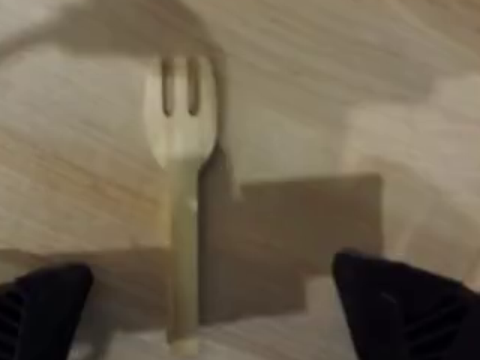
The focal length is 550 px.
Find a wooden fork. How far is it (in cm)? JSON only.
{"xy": [179, 83], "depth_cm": 18.7}
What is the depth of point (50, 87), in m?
0.185
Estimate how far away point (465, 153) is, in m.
0.206
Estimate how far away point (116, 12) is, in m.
0.180
